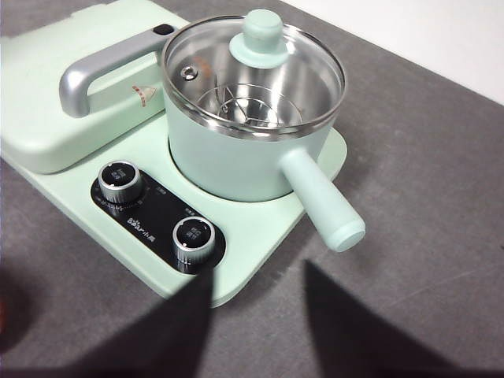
The arm must reach the lid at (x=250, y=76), starting from the chrome handle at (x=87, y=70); which direction across the image is that, right or left?

Right.

When pixel columns are numbered from the left, which object has the smaller column index, the chrome handle or the lid?

The chrome handle.

